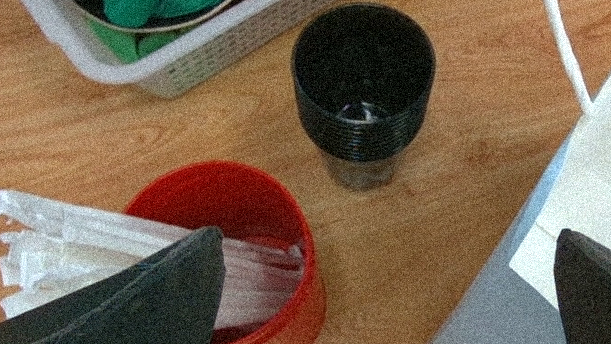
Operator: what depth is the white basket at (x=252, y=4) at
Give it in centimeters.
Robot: 43.4cm
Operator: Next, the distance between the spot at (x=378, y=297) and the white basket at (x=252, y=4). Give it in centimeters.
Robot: 23.7cm
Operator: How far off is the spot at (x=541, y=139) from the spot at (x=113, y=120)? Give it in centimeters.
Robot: 36.8cm
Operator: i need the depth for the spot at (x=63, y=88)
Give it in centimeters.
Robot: 54.5cm
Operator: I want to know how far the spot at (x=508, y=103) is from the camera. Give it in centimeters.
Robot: 50.6cm
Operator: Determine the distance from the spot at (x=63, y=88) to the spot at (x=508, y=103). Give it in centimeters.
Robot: 39.0cm
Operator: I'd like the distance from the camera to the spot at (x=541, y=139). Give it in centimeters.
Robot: 49.0cm
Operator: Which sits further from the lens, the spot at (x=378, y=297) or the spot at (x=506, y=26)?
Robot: the spot at (x=506, y=26)
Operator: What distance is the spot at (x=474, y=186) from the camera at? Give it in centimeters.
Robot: 48.0cm
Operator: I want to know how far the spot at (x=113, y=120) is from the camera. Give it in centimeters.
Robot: 53.0cm
